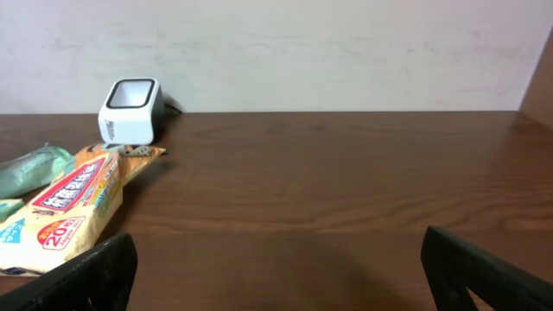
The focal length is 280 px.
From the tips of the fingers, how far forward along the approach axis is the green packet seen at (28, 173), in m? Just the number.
0.252
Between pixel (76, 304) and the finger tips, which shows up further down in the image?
pixel (76, 304)
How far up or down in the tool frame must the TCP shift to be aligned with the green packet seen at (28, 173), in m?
down by 0.105
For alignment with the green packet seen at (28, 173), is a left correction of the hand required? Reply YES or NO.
YES
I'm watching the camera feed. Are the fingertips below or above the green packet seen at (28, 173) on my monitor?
below
